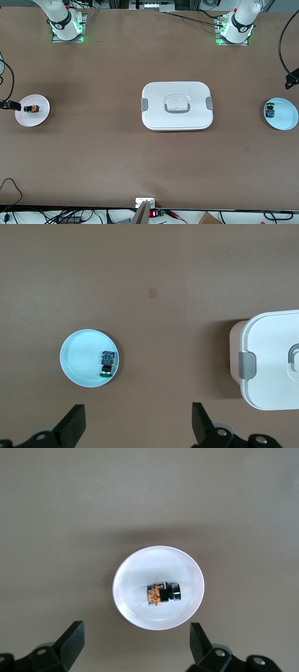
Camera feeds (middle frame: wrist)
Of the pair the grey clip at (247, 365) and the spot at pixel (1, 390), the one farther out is the spot at pixel (1, 390).
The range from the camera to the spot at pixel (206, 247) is 53.2 cm.
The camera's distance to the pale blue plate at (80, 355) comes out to 57.6 cm.
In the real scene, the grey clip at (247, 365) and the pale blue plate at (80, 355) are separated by 47.7 cm, point to point.
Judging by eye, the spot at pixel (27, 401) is 59.8 cm from the camera.
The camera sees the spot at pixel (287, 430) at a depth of 59.2 cm.
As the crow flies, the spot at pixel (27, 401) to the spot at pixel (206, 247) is 75.5 cm.
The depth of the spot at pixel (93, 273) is 54.6 cm.
